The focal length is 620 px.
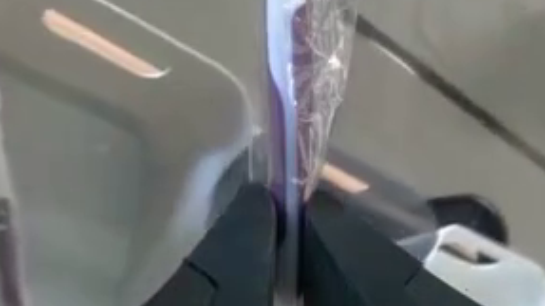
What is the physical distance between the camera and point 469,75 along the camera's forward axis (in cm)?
236.7

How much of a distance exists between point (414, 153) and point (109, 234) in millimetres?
1780

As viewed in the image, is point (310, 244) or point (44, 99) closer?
point (310, 244)

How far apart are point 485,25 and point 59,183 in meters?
2.497

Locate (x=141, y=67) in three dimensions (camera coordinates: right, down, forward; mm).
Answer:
(-60, -39, 275)

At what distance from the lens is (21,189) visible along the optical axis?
27.8 cm

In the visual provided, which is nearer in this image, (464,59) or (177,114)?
(177,114)

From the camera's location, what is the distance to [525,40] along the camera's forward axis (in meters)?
2.775

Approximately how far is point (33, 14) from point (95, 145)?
8.6 cm

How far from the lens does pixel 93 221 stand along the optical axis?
0.304 m

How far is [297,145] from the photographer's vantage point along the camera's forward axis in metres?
0.104

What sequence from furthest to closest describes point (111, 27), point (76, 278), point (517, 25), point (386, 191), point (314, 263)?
point (517, 25), point (386, 191), point (76, 278), point (111, 27), point (314, 263)

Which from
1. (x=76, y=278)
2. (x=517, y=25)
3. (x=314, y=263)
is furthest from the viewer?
(x=517, y=25)

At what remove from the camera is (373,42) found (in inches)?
77.27

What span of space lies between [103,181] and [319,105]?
226mm

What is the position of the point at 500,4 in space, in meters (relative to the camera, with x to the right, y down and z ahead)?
(0.975, -0.640, 2.674)

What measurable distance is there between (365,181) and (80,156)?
0.160 m

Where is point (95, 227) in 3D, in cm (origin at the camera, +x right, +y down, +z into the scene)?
(-8.8, 3.7, 30.4)

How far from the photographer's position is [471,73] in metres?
2.382

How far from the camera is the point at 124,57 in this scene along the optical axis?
27.1 centimetres

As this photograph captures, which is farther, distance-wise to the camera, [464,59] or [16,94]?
[464,59]

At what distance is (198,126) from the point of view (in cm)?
29.1
